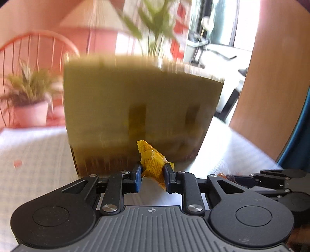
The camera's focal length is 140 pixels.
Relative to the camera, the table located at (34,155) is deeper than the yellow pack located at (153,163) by 13.2 cm.
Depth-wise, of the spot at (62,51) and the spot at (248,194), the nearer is the spot at (248,194).
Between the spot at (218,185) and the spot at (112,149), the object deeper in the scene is the spot at (112,149).
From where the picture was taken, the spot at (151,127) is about 24.2 cm away.
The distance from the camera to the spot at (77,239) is 3.7 cm.
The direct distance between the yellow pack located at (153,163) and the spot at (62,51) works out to 45.8 cm.
